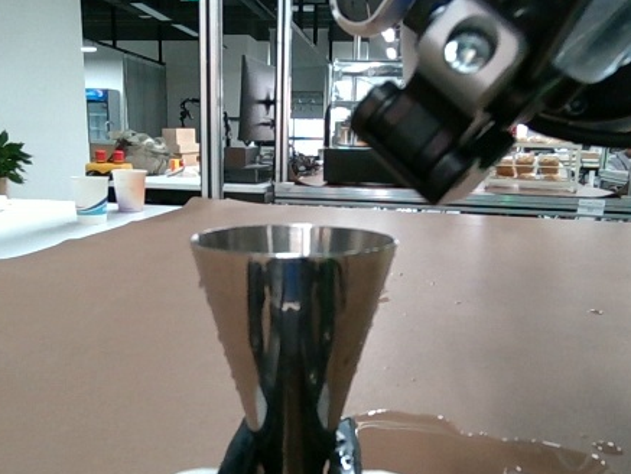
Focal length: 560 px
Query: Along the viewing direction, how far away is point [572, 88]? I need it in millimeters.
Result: 186
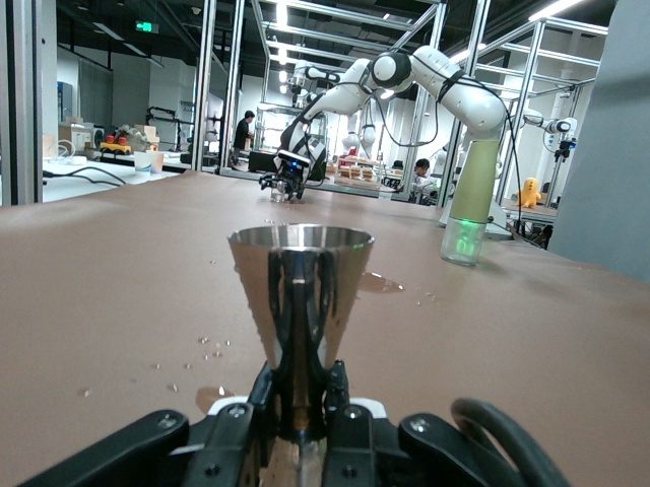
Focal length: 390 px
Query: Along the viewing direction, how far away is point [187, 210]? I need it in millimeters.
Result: 869
